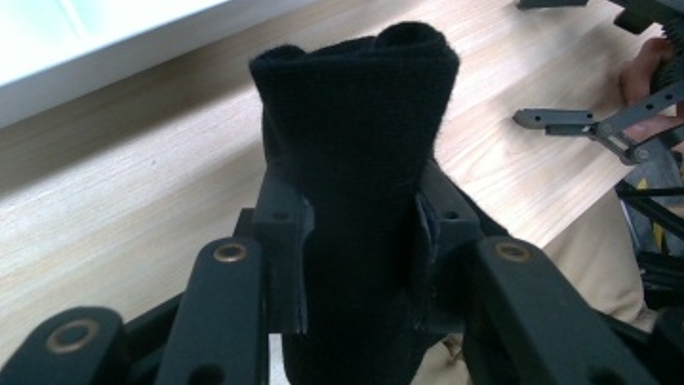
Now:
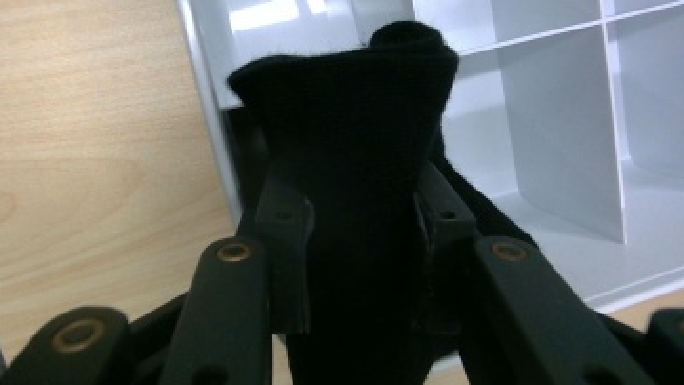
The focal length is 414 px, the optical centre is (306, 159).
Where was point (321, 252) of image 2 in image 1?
moved
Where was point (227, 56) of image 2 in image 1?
out of view
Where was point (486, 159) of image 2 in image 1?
[44, 43]
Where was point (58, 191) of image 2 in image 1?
out of view
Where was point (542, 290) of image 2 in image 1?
on the gripper
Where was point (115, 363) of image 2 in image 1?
on the gripper
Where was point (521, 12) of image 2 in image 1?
out of view
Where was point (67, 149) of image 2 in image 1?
out of view
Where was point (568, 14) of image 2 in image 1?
out of view
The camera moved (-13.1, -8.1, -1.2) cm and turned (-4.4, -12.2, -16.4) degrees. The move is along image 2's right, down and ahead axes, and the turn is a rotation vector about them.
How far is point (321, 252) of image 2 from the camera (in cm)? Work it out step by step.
In image 1: it moved, so can't triangulate
Depth by eye ≈ 8.7 cm
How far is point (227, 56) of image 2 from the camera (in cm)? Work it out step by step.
In image 1: out of view, so can't triangulate
Depth by eye ≈ 16.0 cm
